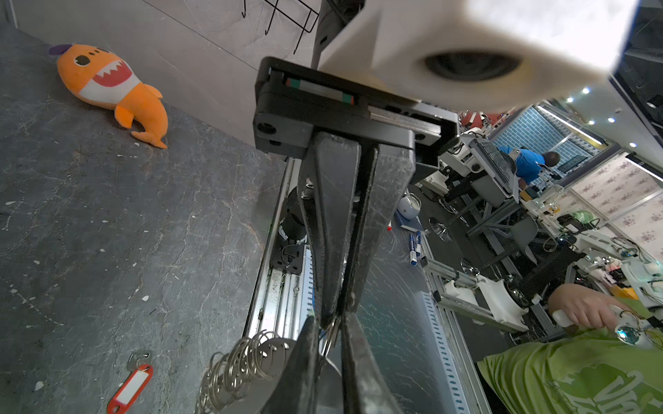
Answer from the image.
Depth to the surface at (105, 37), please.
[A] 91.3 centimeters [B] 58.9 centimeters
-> B
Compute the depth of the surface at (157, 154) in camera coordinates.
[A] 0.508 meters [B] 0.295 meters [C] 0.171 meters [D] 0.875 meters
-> A
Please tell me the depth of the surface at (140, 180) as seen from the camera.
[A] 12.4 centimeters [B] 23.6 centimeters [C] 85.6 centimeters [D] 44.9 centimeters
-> D
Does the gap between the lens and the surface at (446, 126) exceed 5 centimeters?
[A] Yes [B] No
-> A
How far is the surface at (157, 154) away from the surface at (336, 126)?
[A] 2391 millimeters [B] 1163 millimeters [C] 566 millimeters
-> C
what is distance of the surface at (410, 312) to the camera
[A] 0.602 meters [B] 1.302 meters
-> A
